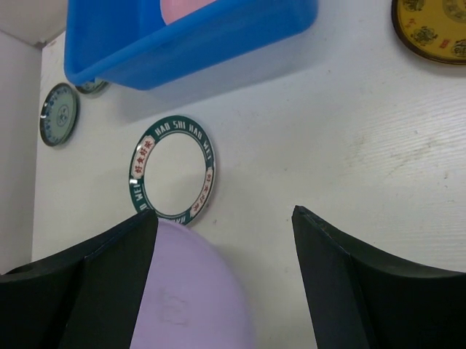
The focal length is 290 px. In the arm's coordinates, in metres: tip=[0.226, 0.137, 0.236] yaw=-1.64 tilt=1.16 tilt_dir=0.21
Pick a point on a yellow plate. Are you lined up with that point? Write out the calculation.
Yellow plate: pixel (429, 25)
Going straight down, the gripper lands at: (331, 224)
Gap right in the image ≈ 0.118 m
Gap up in the image ≈ 0.197 m
Image right, in the arm's axes = (cos(yaw), sin(yaw)) = (cos(-1.64), sin(-1.64)) = (-0.069, -0.998)
Image up, in the arm's axes = (-sin(yaw), cos(yaw)) = (0.998, -0.069)
Move = gap right × image right + gap up × image up = 0.118 × (-0.069, -0.998) + 0.197 × (0.998, -0.069) = (0.188, -0.131) m
New position = tip + move = (0.226, 0.137) + (0.188, -0.131) = (0.414, 0.006) m
Length of the move = √(0.188² + (-0.131)²) = 0.229 m
Lined up (within 0.02 m)? 0.229 ≥ 0.02, so no
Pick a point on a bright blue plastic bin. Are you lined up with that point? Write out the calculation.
Bright blue plastic bin: pixel (140, 56)
Going straight down, the gripper lands at: (331, 224)
Gap right in the image ≈ -0.189 m
Gap up in the image ≈ 0.211 m
Image right, in the arm's axes = (cos(yaw), sin(yaw)) = (cos(-1.64), sin(-1.64)) = (-0.069, -0.998)
Image up, in the arm's axes = (-sin(yaw), cos(yaw)) = (0.998, -0.069)
Move = gap right × image right + gap up × image up = -0.189 × (-0.069, -0.998) + 0.211 × (0.998, -0.069) = (0.224, 0.174) m
New position = tip + move = (0.226, 0.137) + (0.224, 0.174) = (0.450, 0.311) m
Length of the move = √(0.224² + 0.174²) = 0.284 m
Lined up (within 0.02 m)? 0.284 ≥ 0.02, so no
